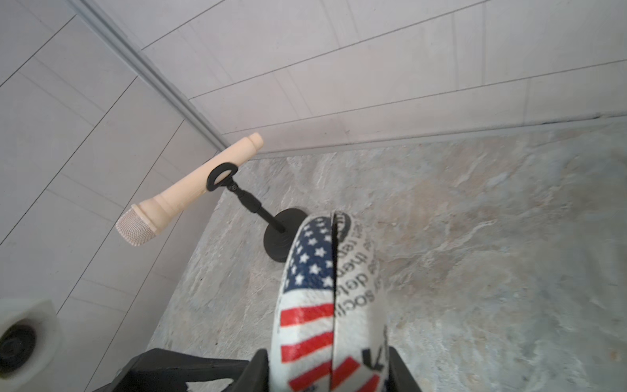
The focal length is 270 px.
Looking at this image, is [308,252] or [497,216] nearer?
[308,252]

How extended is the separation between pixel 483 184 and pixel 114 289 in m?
0.80

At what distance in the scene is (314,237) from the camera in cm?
8.5

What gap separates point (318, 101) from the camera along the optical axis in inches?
22.13

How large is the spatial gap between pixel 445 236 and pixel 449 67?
0.25 meters

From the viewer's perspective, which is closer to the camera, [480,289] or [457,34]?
[480,289]

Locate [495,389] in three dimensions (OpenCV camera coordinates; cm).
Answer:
(21.2, 21.0, 29.4)

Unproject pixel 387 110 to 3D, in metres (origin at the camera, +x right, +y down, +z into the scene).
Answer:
(0.144, -0.153, 0.521)

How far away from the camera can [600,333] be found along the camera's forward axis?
275mm

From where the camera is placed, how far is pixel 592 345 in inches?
10.77

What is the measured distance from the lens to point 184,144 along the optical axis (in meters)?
0.76

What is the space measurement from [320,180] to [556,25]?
1.428ft

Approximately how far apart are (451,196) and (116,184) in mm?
713

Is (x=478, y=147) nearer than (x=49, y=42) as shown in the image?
Yes

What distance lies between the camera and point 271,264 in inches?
22.08

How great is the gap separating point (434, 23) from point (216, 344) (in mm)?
639

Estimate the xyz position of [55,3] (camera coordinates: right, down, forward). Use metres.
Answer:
(-0.500, -0.349, 0.551)

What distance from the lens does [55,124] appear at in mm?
548

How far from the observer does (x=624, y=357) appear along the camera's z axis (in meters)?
0.26

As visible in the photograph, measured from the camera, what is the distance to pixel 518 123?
17.77 inches

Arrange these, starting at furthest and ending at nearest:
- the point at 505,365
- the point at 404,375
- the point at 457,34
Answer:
the point at 457,34, the point at 505,365, the point at 404,375

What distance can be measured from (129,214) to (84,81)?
41.6 cm

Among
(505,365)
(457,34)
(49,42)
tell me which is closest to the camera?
(505,365)
